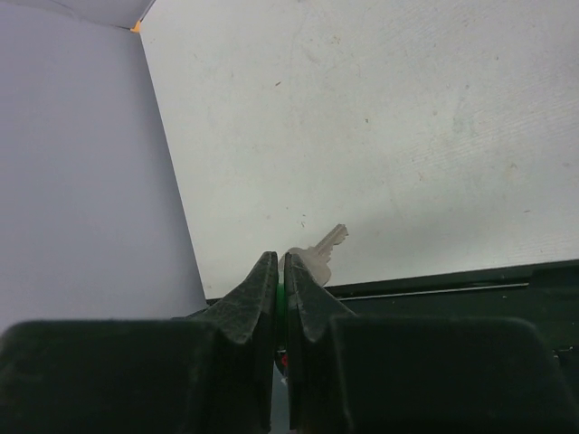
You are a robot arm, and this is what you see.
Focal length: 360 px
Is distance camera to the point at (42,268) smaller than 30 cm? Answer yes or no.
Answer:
no
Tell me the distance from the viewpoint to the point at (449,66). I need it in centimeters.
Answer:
40.8 cm
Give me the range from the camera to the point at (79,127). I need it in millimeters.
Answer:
763 mm
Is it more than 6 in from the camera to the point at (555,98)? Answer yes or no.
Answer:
yes
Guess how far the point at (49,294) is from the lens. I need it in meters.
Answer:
0.670 m
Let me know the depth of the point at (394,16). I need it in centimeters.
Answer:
44.3 cm
